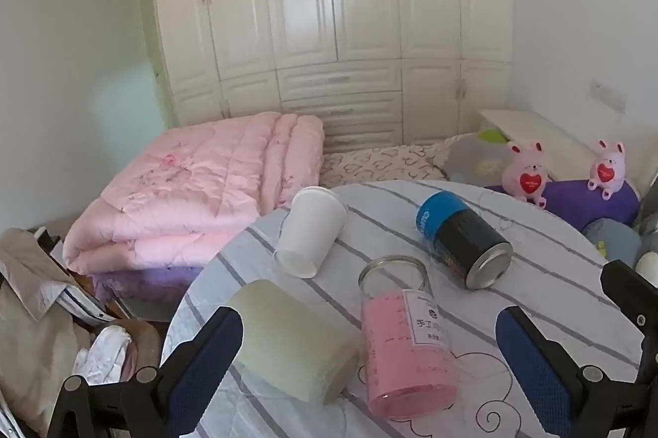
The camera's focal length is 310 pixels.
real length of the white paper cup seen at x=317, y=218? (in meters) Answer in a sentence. In the real world, the longest dimension of the white paper cup seen at x=317, y=218 is about 0.108 m.
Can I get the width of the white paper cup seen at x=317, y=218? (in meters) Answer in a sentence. To grasp the white paper cup seen at x=317, y=218, the gripper must open about 0.061 m.
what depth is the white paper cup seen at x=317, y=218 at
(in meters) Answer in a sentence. The estimated depth of the white paper cup seen at x=317, y=218 from the camera is 0.347 m.
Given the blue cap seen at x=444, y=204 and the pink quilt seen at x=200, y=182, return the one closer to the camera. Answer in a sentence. Between the blue cap seen at x=444, y=204 and the pink quilt seen at x=200, y=182, the one more in the foreground is the blue cap.
